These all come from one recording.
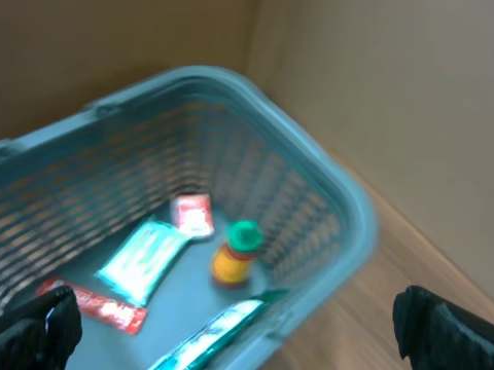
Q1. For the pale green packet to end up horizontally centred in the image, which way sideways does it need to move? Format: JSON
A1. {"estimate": "right"}

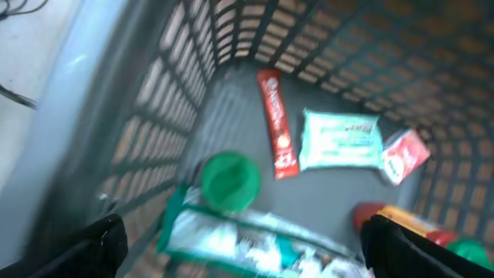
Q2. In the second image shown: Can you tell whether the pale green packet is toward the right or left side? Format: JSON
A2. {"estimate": "right"}

